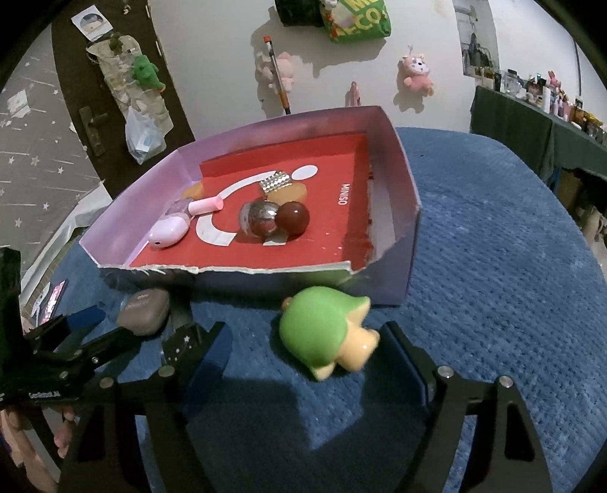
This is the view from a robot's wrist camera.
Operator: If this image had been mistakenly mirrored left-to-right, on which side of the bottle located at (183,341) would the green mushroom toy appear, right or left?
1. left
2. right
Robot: 1. left
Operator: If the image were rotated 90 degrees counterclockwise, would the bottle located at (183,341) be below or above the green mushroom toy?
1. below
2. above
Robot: 1. below
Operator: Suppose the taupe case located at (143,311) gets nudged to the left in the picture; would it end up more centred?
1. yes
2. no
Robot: 2. no
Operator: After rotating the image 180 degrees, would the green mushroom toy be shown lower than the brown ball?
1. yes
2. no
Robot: 2. no
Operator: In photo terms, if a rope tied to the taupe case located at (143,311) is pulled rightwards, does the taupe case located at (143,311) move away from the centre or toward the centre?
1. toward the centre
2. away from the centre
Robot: 1. toward the centre
